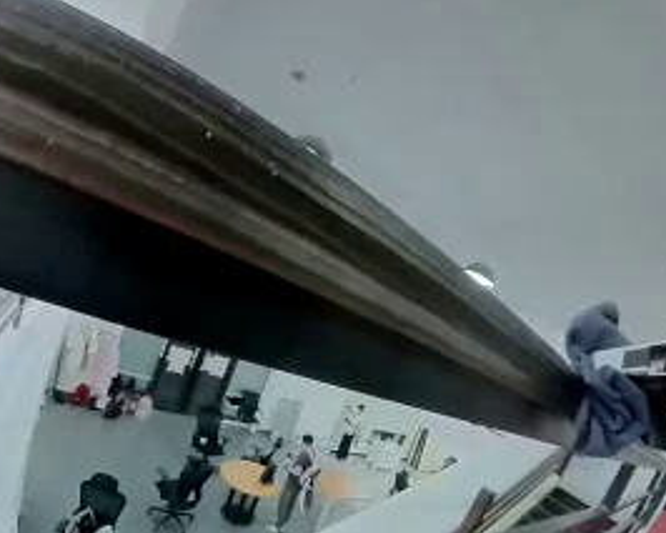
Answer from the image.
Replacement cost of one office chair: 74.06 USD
depth of the spot at <607, 394> relative to the rail at <101, 188>, how much more
In m, please.
roughly 0.16 metres

Say the depth of pixel <346, 531>. In m, please.
roughly 2.41 metres

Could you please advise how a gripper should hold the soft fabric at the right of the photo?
Pinch a loose fold gently

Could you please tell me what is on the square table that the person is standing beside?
The table near the standing person actually has a rounded top, rather than a square one.

From the spot at <607, 394>, how far is the rail at <101, 188>? In m, please.
roughly 0.40 metres

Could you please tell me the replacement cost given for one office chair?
74.06 USD

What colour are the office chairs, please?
Black

